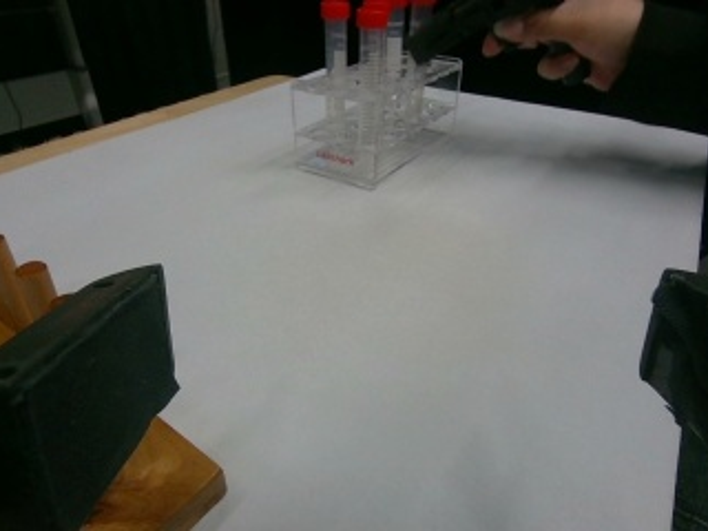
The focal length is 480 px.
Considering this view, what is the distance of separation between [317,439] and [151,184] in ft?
0.919

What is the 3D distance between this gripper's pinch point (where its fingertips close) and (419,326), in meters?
0.142

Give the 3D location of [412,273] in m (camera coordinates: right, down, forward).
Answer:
(0.035, 0.005, 0.291)

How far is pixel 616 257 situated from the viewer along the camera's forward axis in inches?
11.99

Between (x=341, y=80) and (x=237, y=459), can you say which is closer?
(x=237, y=459)

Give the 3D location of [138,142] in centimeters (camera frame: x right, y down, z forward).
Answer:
(-20.8, -11.8, 46.5)

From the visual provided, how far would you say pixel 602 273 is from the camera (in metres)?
0.289

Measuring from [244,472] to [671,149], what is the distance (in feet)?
1.592

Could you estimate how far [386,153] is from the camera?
17.03 inches

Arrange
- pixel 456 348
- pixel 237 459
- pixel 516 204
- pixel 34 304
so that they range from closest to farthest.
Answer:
pixel 34 304, pixel 237 459, pixel 456 348, pixel 516 204

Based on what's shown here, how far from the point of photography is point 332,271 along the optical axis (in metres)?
0.294

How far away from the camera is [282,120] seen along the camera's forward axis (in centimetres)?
52.4

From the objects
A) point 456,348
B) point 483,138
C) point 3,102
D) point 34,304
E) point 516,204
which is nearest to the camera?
point 34,304

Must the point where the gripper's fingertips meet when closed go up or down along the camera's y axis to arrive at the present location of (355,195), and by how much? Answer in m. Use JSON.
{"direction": "up", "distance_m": 0.062}

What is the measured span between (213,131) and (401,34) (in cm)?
21.0

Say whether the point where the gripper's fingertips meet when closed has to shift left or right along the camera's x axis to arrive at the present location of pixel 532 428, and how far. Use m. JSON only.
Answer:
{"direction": "right", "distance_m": 0.063}

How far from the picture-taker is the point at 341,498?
174mm

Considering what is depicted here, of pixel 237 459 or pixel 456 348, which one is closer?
pixel 237 459

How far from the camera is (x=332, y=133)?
0.397m

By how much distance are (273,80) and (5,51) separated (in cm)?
153.3

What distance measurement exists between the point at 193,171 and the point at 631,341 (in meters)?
0.348

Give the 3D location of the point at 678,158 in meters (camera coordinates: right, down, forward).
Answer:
(0.300, -0.100, 0.438)

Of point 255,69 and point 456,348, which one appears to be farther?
point 255,69

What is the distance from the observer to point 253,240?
32.2cm

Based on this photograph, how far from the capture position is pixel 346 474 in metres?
0.182

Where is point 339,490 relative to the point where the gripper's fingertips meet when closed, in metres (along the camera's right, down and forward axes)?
(-0.016, 0.075, 0.063)

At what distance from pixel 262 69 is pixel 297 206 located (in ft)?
4.370
